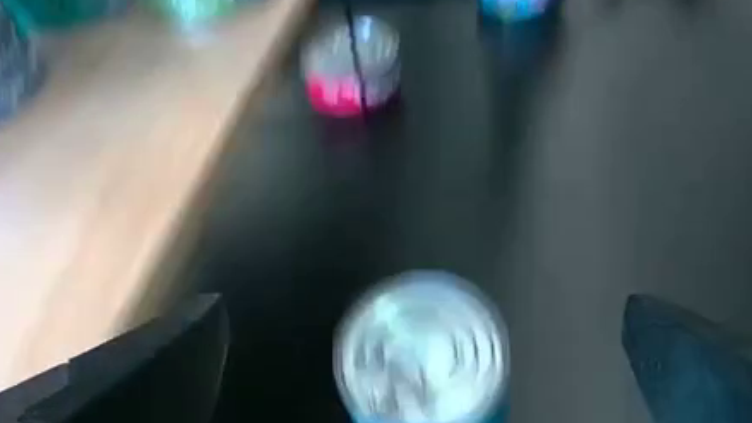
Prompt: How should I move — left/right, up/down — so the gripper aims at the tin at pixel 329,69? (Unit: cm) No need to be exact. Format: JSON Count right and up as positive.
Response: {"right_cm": -5, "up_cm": 1}

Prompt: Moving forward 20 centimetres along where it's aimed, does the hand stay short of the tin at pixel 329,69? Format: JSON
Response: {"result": true}

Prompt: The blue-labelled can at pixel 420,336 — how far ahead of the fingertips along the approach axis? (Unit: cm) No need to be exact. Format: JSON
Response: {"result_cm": 15}

